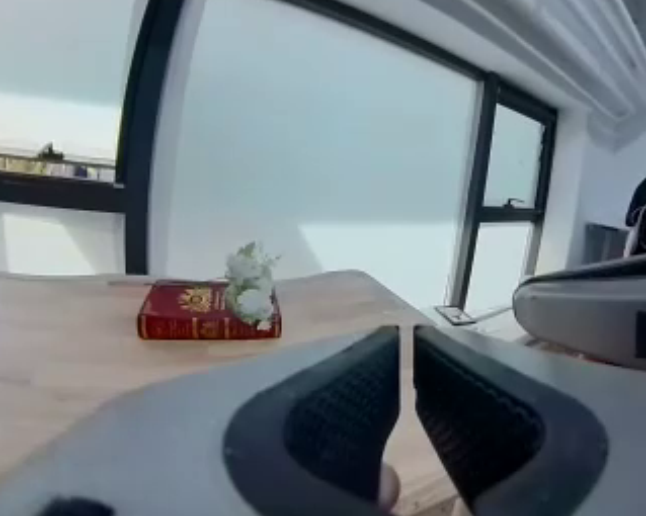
Find the distance between the surface at (169, 371) and the surface at (527, 11). In inches, please. Just the number. Answer: 72.6
Find the depth of the surface at (213, 264). In inches, please. Just the number. Answer: 49.7
What distance is the surface at (169, 371) from the camera at (inches)? Just the number. Answer: 20.2
Can you see whether the surface at (412, 65) or the surface at (256, 340) is farther from the camera? Answer: surface at (412, 65)
distance camera the surface at (410, 284)
In inches, please. Just the number. Answer: 67.5
The surface at (213, 264) and the surface at (410, 284): distance (inches)? Just the number. Answer: 40.7
Which one's further back, the surface at (545, 322) or the surface at (527, 11)? Answer: surface at (527, 11)
